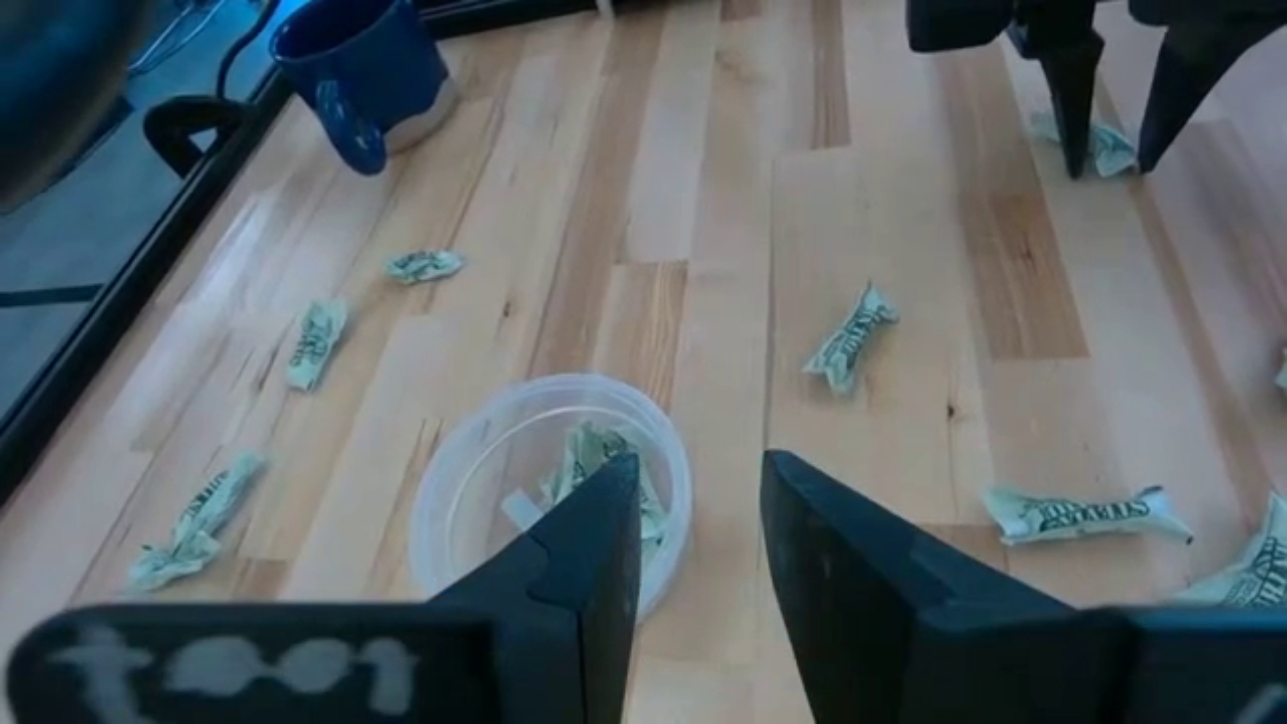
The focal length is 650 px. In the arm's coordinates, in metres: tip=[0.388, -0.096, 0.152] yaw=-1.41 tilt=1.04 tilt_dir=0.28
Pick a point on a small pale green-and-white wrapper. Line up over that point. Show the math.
Small pale green-and-white wrapper: at (1034, 519)
Spot straight below the gripper: (772, 694)
Error right in the image ≈ 0.099 m
Error up in the image ≈ 0.049 m
Image right, in the arm's axes = (cos(yaw), sin(yaw)) = (cos(-1.41), sin(-1.41)) = (0.160, -0.987)
Image up, in the arm's axes = (-sin(yaw), cos(yaw)) = (0.987, 0.160)
Move = error right × image right + error up × image up = 0.099 × (0.160, -0.987) + 0.049 × (0.987, 0.160) = (0.064, -0.090) m
New position = tip + move = (0.388, -0.096) + (0.064, -0.090) = (0.452, -0.186) m
Length of the move = √(0.064² + (-0.090)²) = 0.110 m
Lined up before moving (within 0.02 m)? 0.110 ≥ 0.02, so no
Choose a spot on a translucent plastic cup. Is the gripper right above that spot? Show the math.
Translucent plastic cup: at (503, 451)
Spot straight below the gripper: (772, 694)
Error right in the image ≈ -0.099 m
Error up in the image ≈ 0.091 m
Image right, in the arm's axes = (cos(yaw), sin(yaw)) = (cos(-1.41), sin(-1.41)) = (0.160, -0.987)
Image up, in the arm's axes = (-sin(yaw), cos(yaw)) = (0.987, 0.160)
Move = error right × image right + error up × image up = -0.099 × (0.160, -0.987) + 0.091 × (0.987, 0.160) = (0.074, 0.112) m
New position = tip + move = (0.388, -0.096) + (0.074, 0.112) = (0.462, 0.016) m
Length of the move = √(0.074² + 0.112²) = 0.134 m
Lined up (within 0.02 m)? 0.134 ≥ 0.02, so no
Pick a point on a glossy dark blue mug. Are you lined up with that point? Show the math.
Glossy dark blue mug: at (354, 51)
Spot straight below the gripper: (772, 694)
Error right in the image ≈ -0.223 m
Error up in the image ≈ 0.383 m
Image right, in the arm's axes = (cos(yaw), sin(yaw)) = (cos(-1.41), sin(-1.41)) = (0.160, -0.987)
Image up, in the arm's axes = (-sin(yaw), cos(yaw)) = (0.987, 0.160)
Move = error right × image right + error up × image up = -0.223 × (0.160, -0.987) + 0.383 × (0.987, 0.160) = (0.342, 0.281) m
New position = tip + move = (0.388, -0.096) + (0.342, 0.281) = (0.730, 0.185) m
Length of the move = √(0.342² + 0.281²) = 0.443 m
Lined up (within 0.02 m)? 0.443 ≥ 0.02, so no
